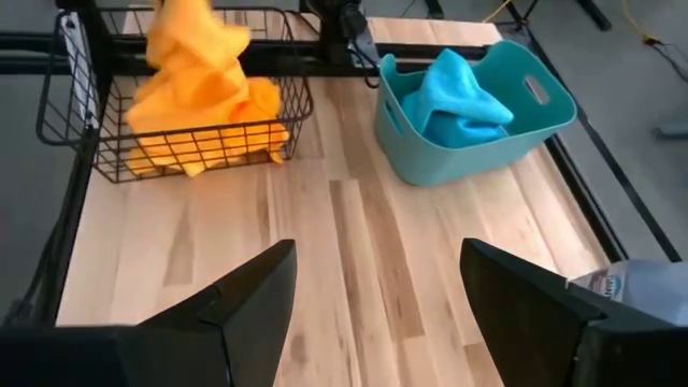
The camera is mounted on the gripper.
Does dragging the orange-yellow towel near (199, 95) rightward take it away from the middle of the image?
Answer: No
Hit the blue towel near (457, 114) sideways toward the farthest side edge of the frame. Which way is that, left or right?
Answer: Left
